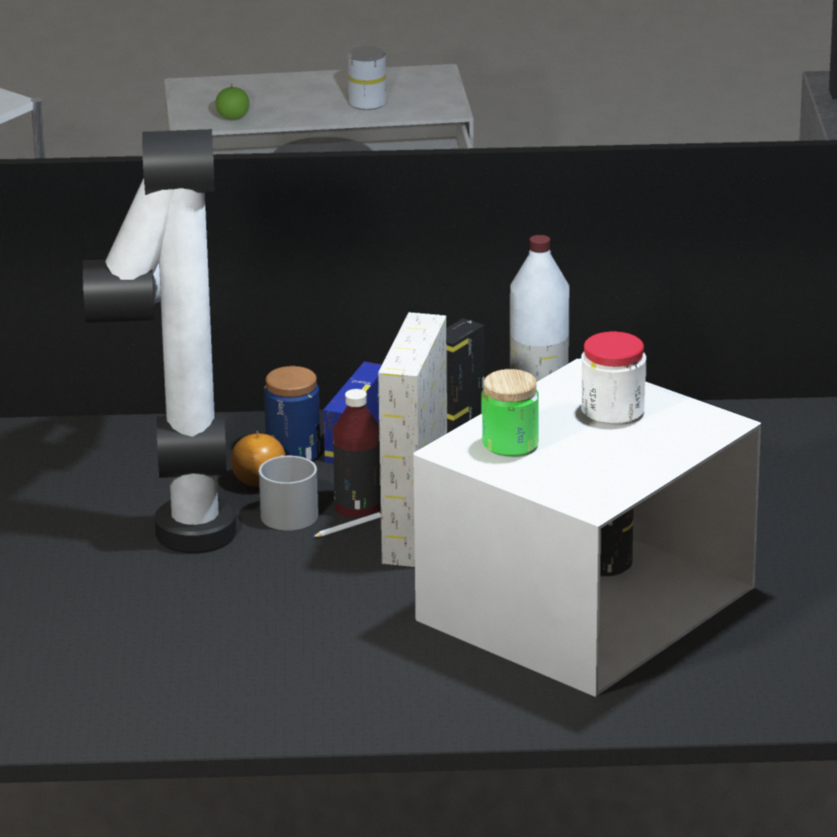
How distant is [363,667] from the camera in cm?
465.9

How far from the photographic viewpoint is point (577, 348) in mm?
5653

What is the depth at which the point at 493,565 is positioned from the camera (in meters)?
4.623

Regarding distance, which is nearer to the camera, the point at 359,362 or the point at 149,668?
the point at 149,668

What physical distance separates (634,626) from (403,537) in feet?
1.201

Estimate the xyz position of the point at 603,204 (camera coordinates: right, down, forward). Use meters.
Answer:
(0.298, -0.343, 5.534)

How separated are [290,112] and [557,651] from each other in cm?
244.4

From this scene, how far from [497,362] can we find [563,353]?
47.7 centimetres

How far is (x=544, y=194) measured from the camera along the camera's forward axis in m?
5.522

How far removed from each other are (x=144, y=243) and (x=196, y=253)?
0.073 m

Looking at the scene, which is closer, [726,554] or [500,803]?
[726,554]

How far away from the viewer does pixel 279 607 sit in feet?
15.754

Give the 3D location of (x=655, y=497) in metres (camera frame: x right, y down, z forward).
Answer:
(0.337, 0.112, 4.887)

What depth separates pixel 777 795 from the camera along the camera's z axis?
17.921ft

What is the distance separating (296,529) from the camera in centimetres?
499.5

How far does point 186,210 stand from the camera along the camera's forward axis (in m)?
4.757

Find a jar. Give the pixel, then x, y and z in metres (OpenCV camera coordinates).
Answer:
(613, 378), at (0.264, -0.054, 4.675)

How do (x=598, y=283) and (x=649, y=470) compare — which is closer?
(x=649, y=470)
